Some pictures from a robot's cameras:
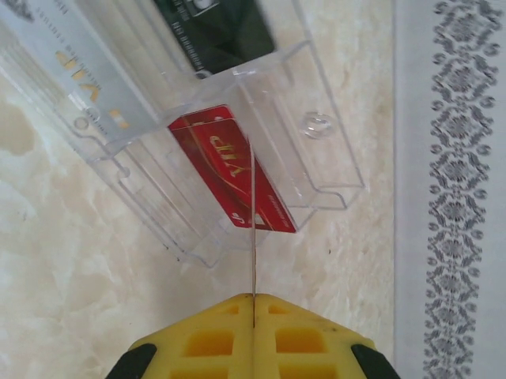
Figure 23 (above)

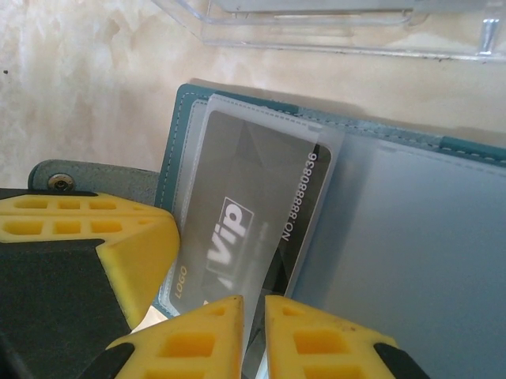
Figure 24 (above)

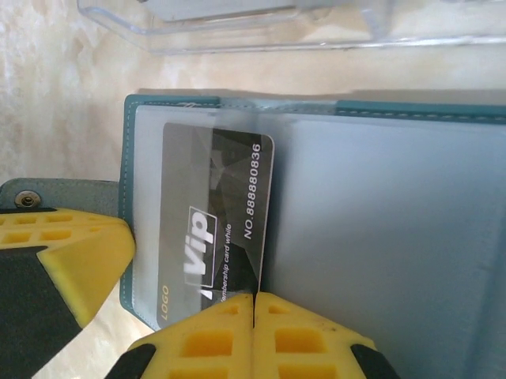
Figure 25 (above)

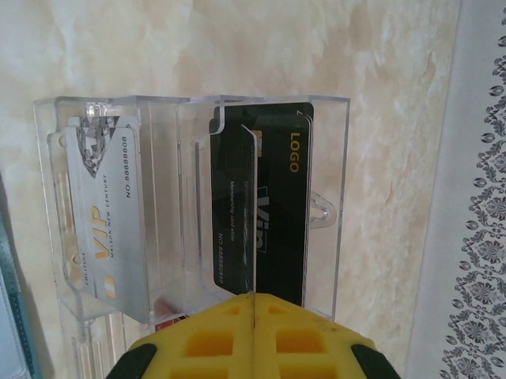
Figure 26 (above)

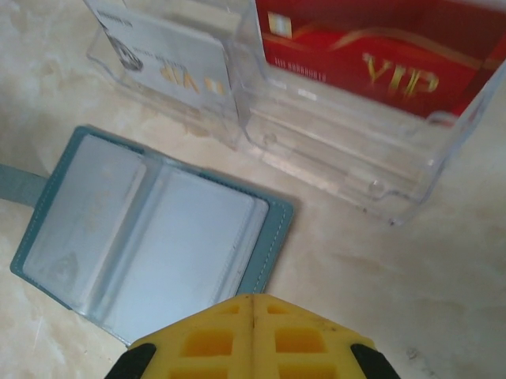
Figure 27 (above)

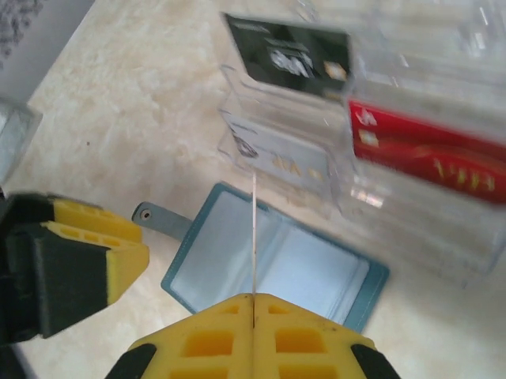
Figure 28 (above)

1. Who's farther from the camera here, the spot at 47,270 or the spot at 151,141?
the spot at 151,141
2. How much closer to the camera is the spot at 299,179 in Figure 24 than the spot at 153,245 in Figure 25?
3.3 cm
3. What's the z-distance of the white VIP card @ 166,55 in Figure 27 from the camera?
15.8 cm
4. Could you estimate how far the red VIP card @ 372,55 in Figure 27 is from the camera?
11.2 cm
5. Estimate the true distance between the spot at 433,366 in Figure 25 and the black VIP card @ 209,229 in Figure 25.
6.9 cm
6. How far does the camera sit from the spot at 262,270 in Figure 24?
10.4 cm
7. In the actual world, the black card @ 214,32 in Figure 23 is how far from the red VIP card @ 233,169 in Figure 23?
7.2 cm
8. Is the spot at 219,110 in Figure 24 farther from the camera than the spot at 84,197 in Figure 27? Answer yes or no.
no
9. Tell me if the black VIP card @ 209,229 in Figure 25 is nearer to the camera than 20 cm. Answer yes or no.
yes
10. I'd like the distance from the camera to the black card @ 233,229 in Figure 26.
14.4 cm
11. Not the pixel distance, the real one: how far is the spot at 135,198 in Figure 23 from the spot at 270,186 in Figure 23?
9.1 cm
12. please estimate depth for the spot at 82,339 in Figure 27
17.8 cm
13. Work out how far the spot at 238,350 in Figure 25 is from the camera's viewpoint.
6.2 cm
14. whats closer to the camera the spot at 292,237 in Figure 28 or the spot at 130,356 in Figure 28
the spot at 130,356 in Figure 28
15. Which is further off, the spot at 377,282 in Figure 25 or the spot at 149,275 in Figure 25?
the spot at 149,275 in Figure 25
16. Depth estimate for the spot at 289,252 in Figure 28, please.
22.3 cm
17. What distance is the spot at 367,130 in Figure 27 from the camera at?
16.1 cm
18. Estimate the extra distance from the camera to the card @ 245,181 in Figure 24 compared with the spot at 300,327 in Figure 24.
3.5 cm
